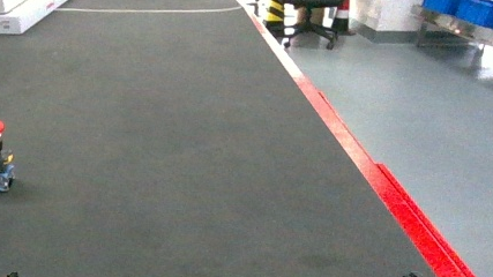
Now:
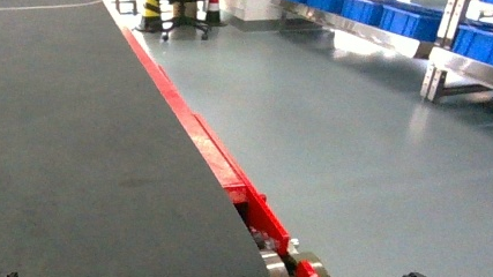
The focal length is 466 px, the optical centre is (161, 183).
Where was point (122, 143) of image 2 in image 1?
[292, 196]
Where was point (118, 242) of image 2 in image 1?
out of view
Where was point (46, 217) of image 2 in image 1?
out of view
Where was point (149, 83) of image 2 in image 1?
[310, 114]
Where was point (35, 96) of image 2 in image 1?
[180, 119]
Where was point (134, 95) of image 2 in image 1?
[295, 128]
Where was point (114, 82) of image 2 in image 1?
[269, 109]
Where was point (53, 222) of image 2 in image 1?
out of view
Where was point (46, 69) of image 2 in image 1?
[190, 86]
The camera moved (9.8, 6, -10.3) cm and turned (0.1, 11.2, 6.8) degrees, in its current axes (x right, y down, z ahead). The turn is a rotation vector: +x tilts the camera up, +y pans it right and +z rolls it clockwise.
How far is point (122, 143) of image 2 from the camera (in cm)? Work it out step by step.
Match in image 1: (292, 196)
Lens distortion: small
Without the rotation = (292, 196) rotated by (-0.1, -11.2, -6.8) degrees = (199, 187)
Disparity in x = 199 − 122 = 77 px
Pixels from centre = 199 − 161 = 38 px
Depth = (focal length × move right − pixels from centre × move ahead) / disparity = (466 × 9.8 − 38 × (-10.3)) / 77 = (4566.8 − (-391.4)) / 77 = 4958.2 / 77 = 64.4 cm
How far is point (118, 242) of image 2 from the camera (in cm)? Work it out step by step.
Match in image 1: out of view, so can't triangulate
Depth ≈ 46.2 cm
